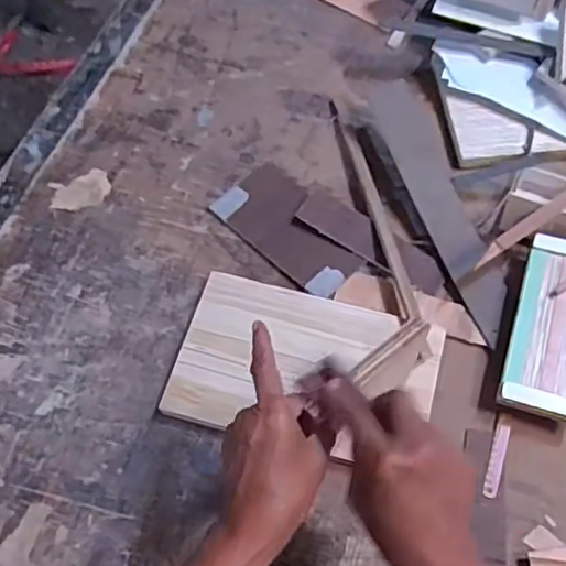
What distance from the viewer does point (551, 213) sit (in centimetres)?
59.7

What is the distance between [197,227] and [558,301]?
368 mm

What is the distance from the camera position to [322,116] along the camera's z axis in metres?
0.74

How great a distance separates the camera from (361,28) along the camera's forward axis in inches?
31.65

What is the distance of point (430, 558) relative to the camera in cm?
36.3

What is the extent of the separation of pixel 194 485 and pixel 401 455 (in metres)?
0.25

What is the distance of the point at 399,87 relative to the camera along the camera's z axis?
686 millimetres

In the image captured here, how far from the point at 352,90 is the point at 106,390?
1.441 feet

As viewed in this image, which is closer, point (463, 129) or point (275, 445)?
point (275, 445)

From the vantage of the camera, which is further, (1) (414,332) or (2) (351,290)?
(2) (351,290)

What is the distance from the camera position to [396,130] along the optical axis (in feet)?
2.21

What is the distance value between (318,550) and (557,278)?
329mm

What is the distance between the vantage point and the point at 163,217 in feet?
2.26

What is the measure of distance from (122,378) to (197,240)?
0.527 ft

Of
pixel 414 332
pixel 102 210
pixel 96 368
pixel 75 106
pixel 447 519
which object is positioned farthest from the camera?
pixel 75 106

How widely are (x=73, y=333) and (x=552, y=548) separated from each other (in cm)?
47.2

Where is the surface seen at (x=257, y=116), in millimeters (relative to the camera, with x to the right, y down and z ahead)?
(-29, -194, 754)

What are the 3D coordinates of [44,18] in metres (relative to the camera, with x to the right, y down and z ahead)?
(-0.691, -0.770, 1.935)

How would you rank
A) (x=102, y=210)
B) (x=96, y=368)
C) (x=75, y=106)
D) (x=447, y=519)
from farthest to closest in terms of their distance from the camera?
(x=75, y=106)
(x=102, y=210)
(x=96, y=368)
(x=447, y=519)

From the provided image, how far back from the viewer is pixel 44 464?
57.2 cm

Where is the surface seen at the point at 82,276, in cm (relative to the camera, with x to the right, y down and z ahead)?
(-20.3, -0.6, 66.1)

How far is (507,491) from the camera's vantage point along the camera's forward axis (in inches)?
21.25

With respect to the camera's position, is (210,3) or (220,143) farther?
(210,3)
